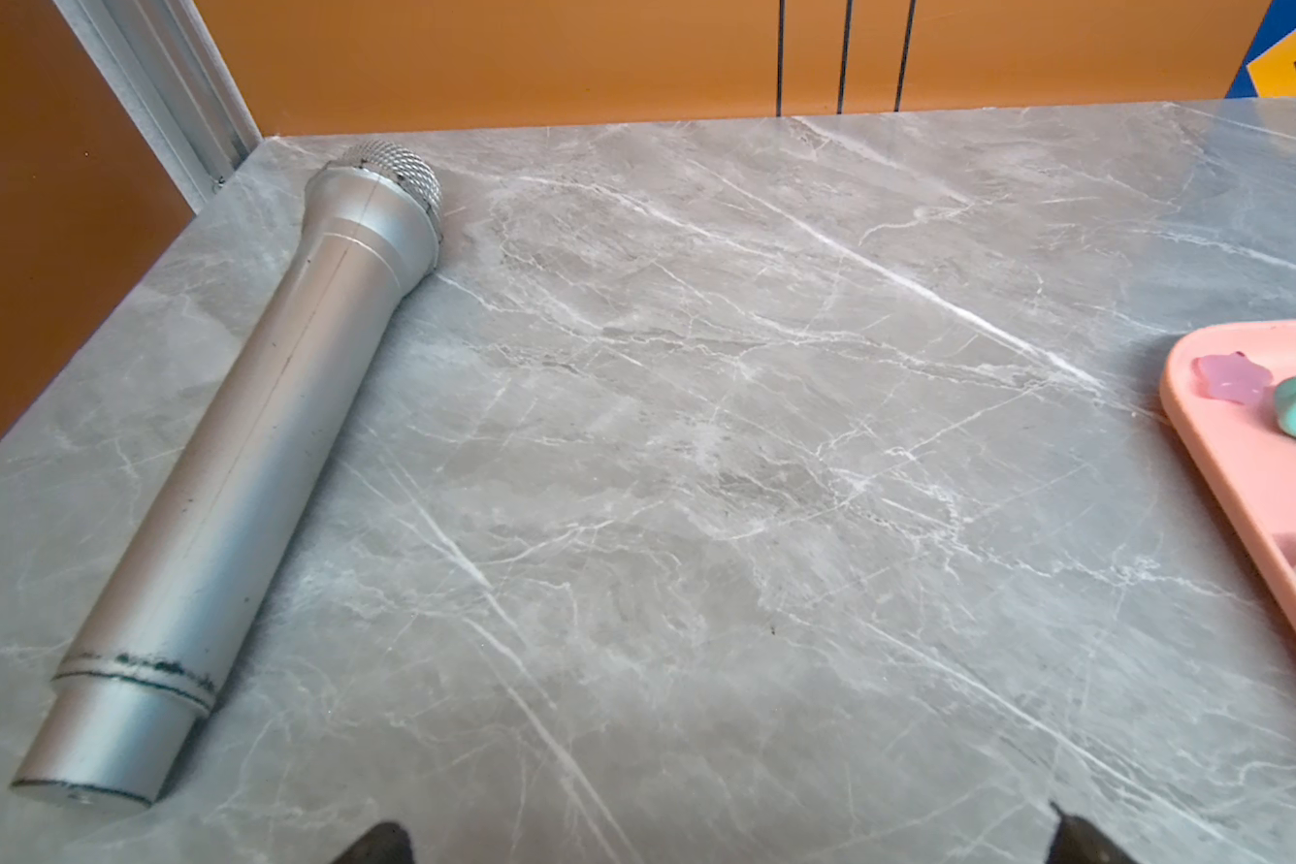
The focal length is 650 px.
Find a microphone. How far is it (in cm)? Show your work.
Pixel: (244, 477)
Edges: (78, 802), (411, 152)
Apparent span = √((411 − 78)² + (802 − 152)²) = 730 px
True span ≈ 22.1 cm
Distance from the camera = focal length × true span ÷ apparent span = 650 × 22.1 ÷ 730 = 19.7 cm
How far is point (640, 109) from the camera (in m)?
0.399
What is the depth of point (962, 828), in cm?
14.7
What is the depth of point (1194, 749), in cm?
15.6
